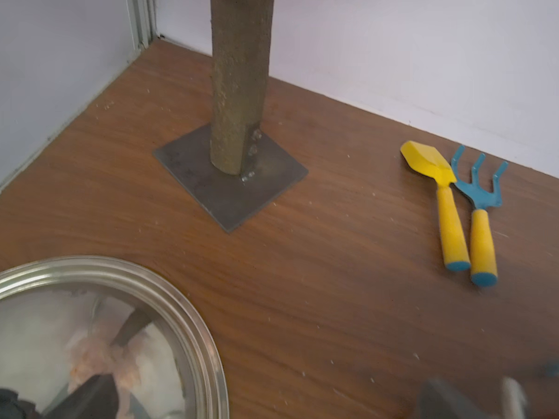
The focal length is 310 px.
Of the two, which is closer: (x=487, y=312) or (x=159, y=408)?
(x=159, y=408)

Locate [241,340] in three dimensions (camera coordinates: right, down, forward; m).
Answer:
(-0.036, 0.113, 0.294)

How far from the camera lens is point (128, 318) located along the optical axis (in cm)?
27.6

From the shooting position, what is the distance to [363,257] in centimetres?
37.8

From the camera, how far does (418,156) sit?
1.522 ft

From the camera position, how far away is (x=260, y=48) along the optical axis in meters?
0.280

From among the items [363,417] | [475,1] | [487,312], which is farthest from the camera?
[475,1]

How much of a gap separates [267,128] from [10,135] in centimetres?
31.5

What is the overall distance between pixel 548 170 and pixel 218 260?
580mm

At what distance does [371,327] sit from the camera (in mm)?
334

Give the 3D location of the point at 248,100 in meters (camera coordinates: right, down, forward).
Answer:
(-0.032, -0.106, 0.319)

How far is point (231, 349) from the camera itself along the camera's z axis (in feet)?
0.946

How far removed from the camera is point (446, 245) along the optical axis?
0.388 m

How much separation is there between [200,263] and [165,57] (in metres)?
0.358

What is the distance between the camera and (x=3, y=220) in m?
0.301

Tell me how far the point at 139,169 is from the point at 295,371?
0.887 feet

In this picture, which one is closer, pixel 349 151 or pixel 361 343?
pixel 361 343

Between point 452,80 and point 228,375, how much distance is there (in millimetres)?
500

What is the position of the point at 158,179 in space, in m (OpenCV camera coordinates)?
(-0.147, -0.033, 0.368)

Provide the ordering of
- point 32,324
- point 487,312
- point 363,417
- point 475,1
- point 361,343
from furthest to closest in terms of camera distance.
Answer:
point 475,1 > point 487,312 > point 361,343 > point 363,417 > point 32,324

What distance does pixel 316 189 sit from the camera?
419 mm

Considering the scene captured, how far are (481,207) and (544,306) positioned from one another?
0.127 metres
